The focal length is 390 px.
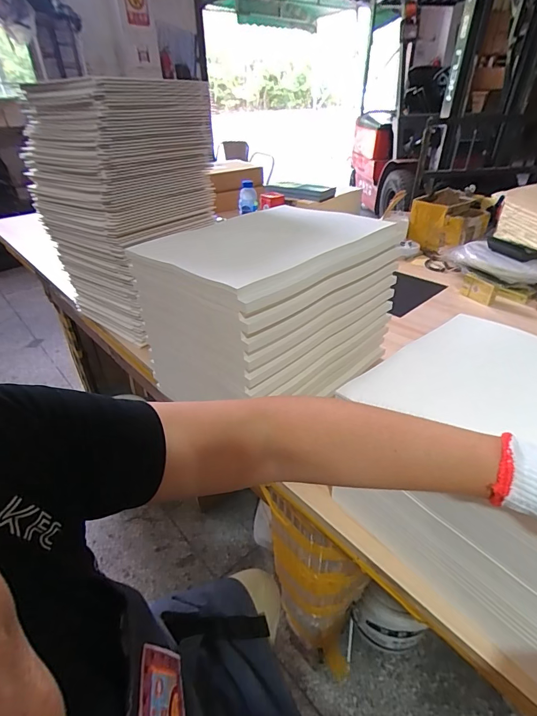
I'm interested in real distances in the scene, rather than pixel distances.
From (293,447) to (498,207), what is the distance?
1267mm

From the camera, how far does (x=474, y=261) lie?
104.7 centimetres

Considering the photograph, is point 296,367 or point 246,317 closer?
point 246,317

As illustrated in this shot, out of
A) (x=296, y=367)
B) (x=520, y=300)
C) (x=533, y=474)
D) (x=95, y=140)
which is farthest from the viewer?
(x=520, y=300)

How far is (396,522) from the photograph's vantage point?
0.438m

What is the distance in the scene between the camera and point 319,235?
63.1 cm

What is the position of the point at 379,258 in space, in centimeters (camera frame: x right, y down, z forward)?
(18.2, -16.5, 63.8)

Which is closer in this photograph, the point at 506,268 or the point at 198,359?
the point at 198,359

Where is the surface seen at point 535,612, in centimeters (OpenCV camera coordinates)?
(22.9, 21.9, 33.3)

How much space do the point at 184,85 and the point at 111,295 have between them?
1.451 ft

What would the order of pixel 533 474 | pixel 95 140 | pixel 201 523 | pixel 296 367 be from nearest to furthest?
pixel 533 474 → pixel 296 367 → pixel 95 140 → pixel 201 523

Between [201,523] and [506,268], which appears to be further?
[201,523]

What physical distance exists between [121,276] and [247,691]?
74.0 centimetres

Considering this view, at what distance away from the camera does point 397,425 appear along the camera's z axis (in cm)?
31.3

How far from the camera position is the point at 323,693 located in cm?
99.0

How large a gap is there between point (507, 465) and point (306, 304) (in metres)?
0.322

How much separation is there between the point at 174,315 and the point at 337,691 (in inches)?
41.62

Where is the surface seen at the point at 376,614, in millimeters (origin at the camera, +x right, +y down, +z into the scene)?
(269, 640, 964)

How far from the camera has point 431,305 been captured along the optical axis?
1.005 metres

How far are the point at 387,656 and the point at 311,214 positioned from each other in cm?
114.3

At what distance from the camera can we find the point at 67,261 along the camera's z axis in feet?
2.976

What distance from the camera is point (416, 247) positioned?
1.268 m

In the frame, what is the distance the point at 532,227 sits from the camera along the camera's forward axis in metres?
2.065
